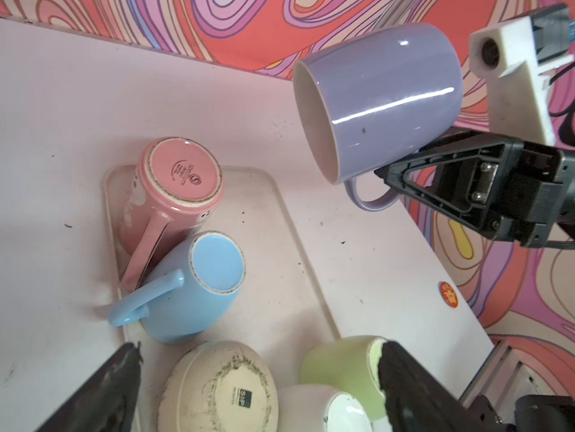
Operator: If this photo were rotated 180 degrees, would the lavender mug at (377, 88) end up left of centre?
Robot: yes
Operator: Suppose a radar at the camera lens pinged once. Would the echo off the lavender mug at (377, 88) arrive before the echo off the pale green mug at (342, 363)?
Robot: yes
Operator: In pixel coordinates with the origin at the top-left and y increasing downward, which has the smaller y value: the pale green mug at (342, 363) or the lavender mug at (377, 88)?
Robot: the lavender mug
